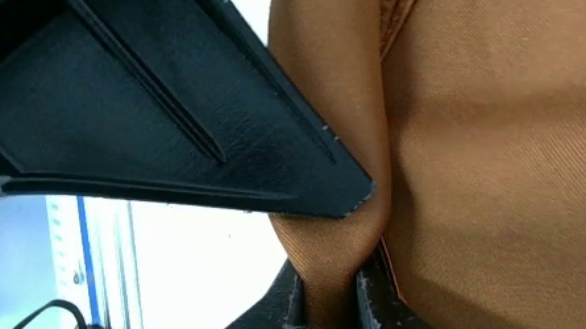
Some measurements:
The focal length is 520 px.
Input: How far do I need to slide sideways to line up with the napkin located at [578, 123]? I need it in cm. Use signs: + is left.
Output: -5.1
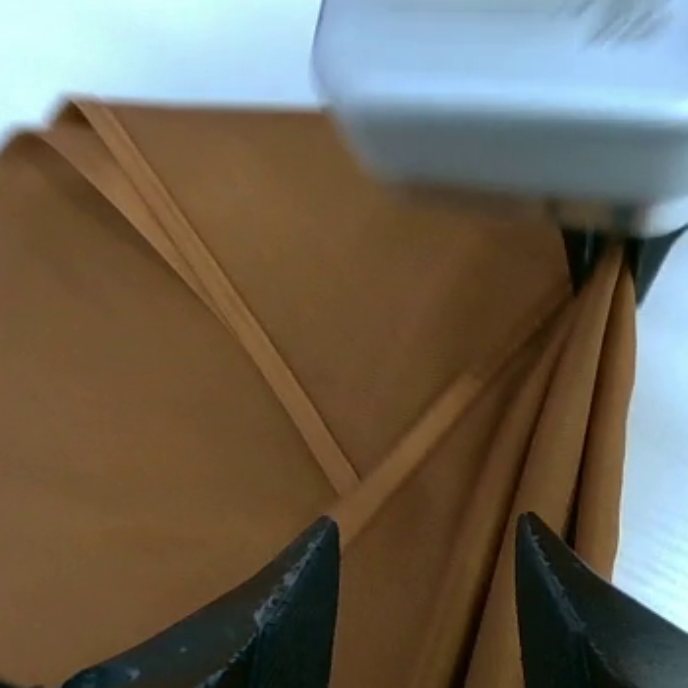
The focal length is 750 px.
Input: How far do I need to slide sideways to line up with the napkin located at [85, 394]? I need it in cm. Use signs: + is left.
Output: 10.5
